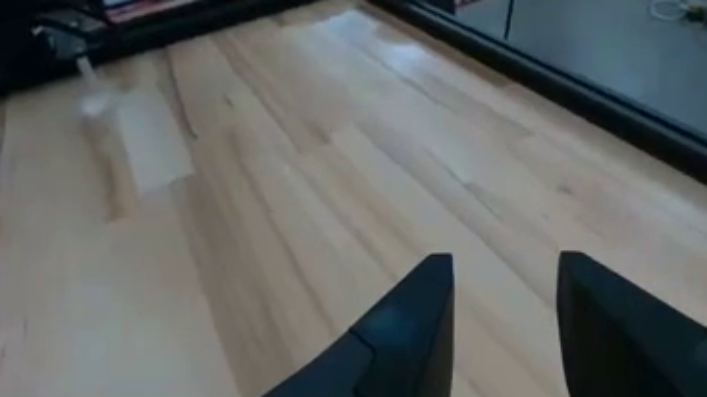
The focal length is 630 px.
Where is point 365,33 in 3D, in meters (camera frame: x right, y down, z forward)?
(0.014, -0.172, 0.659)

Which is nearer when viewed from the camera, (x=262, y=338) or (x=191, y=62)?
(x=262, y=338)

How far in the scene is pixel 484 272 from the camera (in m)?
0.327

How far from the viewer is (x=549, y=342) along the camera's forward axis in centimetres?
28.0

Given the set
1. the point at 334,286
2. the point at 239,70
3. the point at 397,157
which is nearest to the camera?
the point at 334,286

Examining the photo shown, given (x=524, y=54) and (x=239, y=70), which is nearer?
(x=524, y=54)

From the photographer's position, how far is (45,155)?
1.817 feet

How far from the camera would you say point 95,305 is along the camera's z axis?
0.375 m

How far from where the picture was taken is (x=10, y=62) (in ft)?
2.269

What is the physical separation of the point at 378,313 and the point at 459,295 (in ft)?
0.796

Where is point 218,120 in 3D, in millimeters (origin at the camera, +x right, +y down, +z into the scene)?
(-111, -66, 549)

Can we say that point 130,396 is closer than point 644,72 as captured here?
Yes

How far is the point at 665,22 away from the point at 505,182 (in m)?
2.574

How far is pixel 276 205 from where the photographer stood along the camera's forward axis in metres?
0.422

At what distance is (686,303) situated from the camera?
27.9cm

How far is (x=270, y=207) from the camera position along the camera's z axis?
42.2 centimetres

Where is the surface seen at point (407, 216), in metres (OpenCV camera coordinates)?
(0.034, 0.011, 0.382)

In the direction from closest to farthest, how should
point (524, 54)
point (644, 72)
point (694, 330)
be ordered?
point (694, 330)
point (524, 54)
point (644, 72)

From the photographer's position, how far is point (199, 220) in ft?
1.397

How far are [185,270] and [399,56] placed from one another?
307mm

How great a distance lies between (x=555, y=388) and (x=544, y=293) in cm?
5.7

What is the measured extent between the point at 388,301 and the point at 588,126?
15.04 inches

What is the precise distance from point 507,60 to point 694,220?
23.2 centimetres
